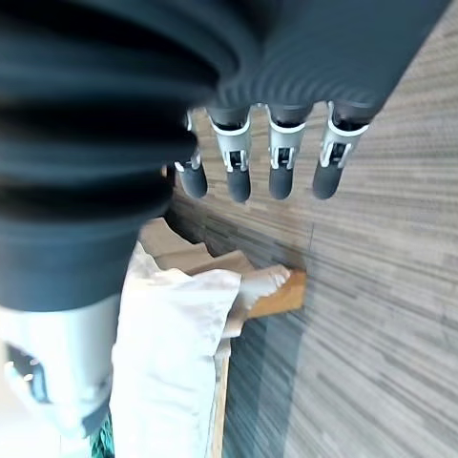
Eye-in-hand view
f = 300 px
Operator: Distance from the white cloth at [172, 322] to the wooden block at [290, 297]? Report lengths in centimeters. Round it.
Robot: 37
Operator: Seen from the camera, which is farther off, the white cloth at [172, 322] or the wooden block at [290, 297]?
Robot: wooden block
